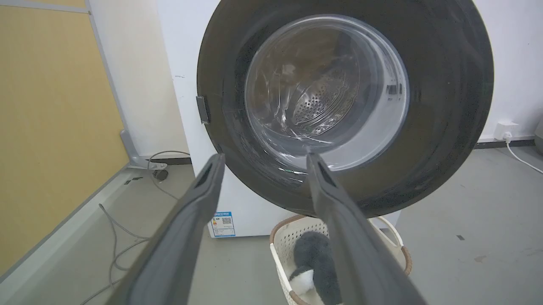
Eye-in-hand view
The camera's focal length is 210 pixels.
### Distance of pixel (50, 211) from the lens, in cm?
About 66.7 centimetres.

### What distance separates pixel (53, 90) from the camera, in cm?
About 67.6 centimetres.

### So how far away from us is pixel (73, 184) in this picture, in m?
About 0.751 metres.

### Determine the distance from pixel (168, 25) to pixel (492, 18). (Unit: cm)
About 127.1 centimetres.

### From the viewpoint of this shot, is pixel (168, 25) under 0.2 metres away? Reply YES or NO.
NO.

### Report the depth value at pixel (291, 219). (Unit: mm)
About 565 millimetres.

